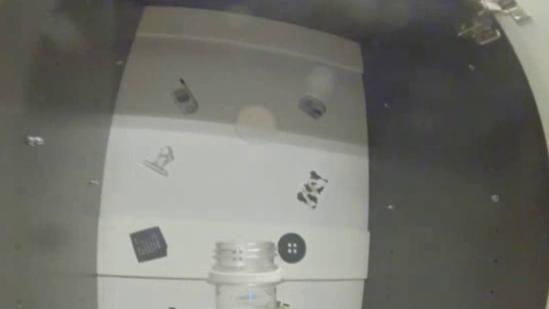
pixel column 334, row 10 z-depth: 501 millimeters
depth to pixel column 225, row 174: 435 millimeters
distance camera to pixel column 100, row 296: 324 millimeters
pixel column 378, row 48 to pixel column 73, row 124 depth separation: 306 millimeters
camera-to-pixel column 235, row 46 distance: 520 millimeters
